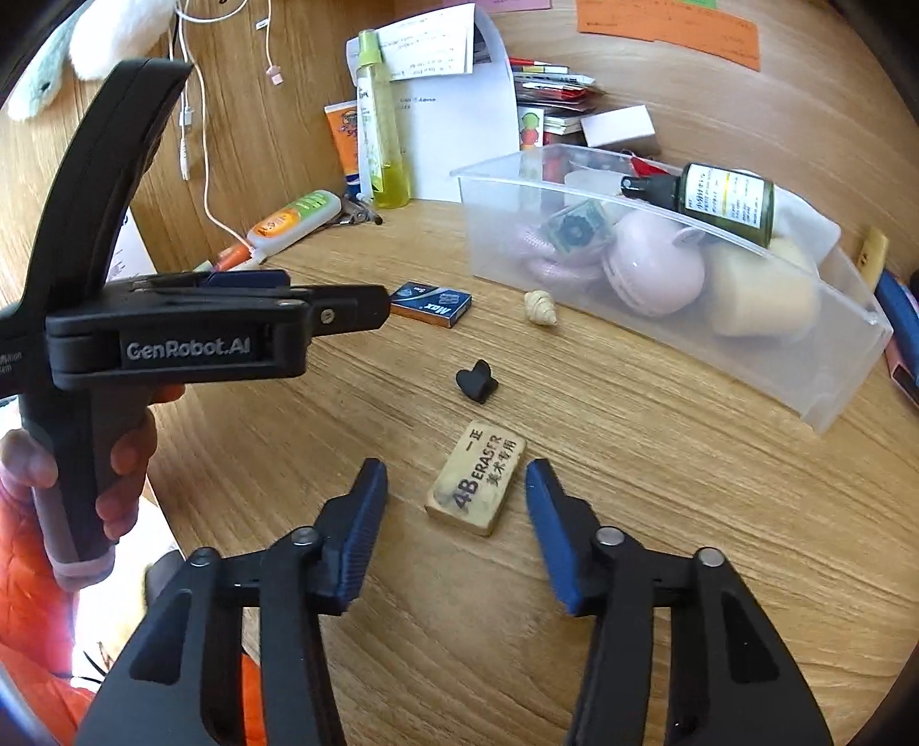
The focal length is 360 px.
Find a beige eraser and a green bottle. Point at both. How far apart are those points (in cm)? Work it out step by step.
Beige eraser: pixel (477, 485), depth ≈ 11.9 cm
Green bottle: pixel (725, 202), depth ≈ 11.8 cm
Offset in the image plane ≈ 17.4 cm
Depth offset = 11.9 − 11.8 = 0.1 cm
Total distance = √(offset in the image plane² + depth offset²) = √(17.4² + 0.1²) = 17.4 cm
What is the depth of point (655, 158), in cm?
29.2
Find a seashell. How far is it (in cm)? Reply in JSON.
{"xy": [541, 307], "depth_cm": 18.3}
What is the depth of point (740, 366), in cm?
14.2
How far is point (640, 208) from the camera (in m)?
0.131
